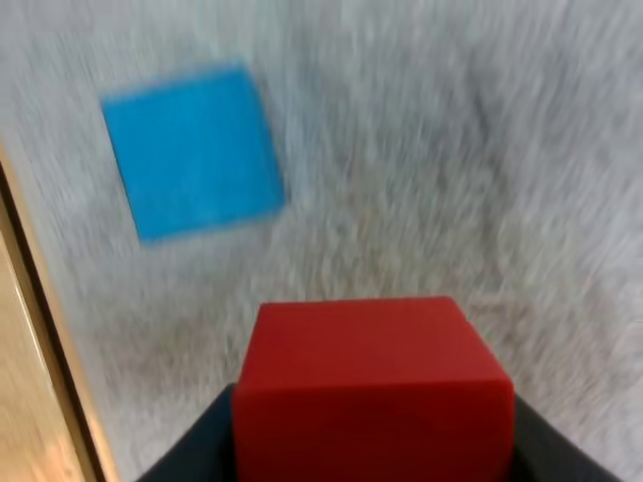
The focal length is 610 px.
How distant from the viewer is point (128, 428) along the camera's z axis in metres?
0.219

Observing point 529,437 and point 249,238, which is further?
point 249,238

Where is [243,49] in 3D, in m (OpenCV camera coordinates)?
(-0.028, -0.066, 0.203)

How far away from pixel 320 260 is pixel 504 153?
0.241ft

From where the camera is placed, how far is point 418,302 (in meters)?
0.113

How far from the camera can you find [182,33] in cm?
20.2

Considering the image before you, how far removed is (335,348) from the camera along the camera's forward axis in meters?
0.095

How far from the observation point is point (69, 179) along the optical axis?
0.207 meters

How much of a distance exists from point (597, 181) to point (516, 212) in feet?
0.097

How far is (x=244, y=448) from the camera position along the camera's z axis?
3.26 inches

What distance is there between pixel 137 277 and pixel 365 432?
0.487 ft

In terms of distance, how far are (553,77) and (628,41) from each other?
0.028 metres

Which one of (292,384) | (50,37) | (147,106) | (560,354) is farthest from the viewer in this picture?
(560,354)

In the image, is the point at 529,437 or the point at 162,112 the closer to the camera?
the point at 529,437

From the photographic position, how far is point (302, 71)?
205 mm

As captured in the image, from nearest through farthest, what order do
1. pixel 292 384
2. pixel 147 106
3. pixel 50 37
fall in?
pixel 292 384 < pixel 147 106 < pixel 50 37

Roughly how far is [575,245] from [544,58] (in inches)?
2.56

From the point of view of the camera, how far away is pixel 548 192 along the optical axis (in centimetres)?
21.4

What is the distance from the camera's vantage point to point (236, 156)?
0.552 ft

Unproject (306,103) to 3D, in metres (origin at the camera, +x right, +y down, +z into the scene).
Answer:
(-0.007, -0.049, 0.206)

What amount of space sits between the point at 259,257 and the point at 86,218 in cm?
6.0

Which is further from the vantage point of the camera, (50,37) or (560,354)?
(560,354)

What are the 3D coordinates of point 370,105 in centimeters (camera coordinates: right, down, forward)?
(1.4, -4.9, 20.7)
